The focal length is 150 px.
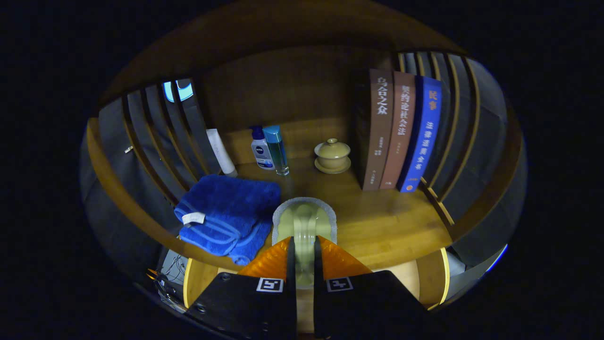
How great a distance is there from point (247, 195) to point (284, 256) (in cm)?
17.8

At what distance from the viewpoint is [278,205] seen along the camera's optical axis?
0.957 ft

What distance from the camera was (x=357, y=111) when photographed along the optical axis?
28.8 cm

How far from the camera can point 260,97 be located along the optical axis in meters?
0.320

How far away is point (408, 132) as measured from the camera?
0.688 feet

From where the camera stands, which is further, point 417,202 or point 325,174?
point 325,174

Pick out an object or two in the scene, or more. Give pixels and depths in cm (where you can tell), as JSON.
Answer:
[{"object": "folded blue towel", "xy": [224, 215], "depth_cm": 21.3}, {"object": "lidded cup", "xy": [332, 156], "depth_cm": 32.6}, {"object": "pale green ladle-like spoon", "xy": [305, 222]}, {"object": "wooden counter", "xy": [391, 226], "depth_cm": 22.4}]

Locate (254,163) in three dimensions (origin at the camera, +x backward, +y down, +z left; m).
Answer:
(-0.447, -0.044, 0.155)

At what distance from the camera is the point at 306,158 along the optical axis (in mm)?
432

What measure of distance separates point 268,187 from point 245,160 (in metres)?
0.226

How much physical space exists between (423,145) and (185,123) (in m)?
0.487

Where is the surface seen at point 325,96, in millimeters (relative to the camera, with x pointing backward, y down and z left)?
(-318, -216, -48)

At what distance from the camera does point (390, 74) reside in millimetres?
152

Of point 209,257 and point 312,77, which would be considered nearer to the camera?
point 209,257

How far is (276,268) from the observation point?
83mm

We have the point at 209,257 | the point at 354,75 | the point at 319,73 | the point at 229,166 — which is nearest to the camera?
the point at 209,257

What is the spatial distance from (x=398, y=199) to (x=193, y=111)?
20.90 inches

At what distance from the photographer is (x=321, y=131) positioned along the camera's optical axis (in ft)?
1.257
